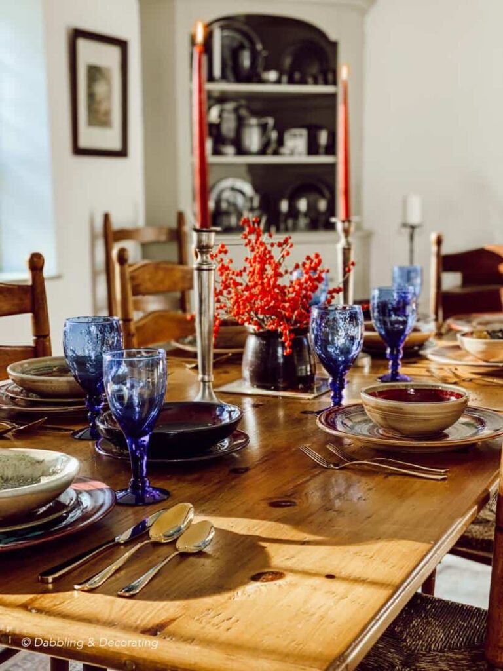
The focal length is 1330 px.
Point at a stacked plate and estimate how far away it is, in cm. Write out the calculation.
Pixel: (182, 434)
Endpoints: (99, 440), (243, 432)
Size in the image = √((243 − 99)² + (440 − 432)²) = 144 px
Physical size ≈ 20.3 cm
Depth = focal length × physical size / size in the image = 1330 × 20.3 / 144 = 187.5 cm
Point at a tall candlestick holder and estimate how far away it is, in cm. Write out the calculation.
Pixel: (204, 310)
Endpoints: (203, 229), (207, 402)
Size in the image = √((207 − 203)² + (402 − 229)²) = 173 px
Physical size ≈ 27.5 cm
Depth = focal length × physical size / size in the image = 1330 × 27.5 / 173 = 211.4 cm
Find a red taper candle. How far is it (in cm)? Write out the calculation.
Pixel: (200, 128)
Endpoints: (198, 21), (202, 226)
Size in the image = √((202 − 198)² + (226 − 21)²) = 205 px
Physical size ≈ 31.9 cm
Depth = focal length × physical size / size in the image = 1330 × 31.9 / 205 = 207.0 cm
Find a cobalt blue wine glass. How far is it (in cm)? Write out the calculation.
Pixel: (137, 412)
Endpoints: (134, 350), (141, 504)
Size in the image = √((141 − 134)² + (504 − 350)²) = 154 px
Physical size ≈ 19.4 cm
Depth = focal length × physical size / size in the image = 1330 × 19.4 / 154 = 167.5 cm
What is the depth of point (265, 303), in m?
2.204
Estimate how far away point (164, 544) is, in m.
1.559
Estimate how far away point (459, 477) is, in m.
1.782
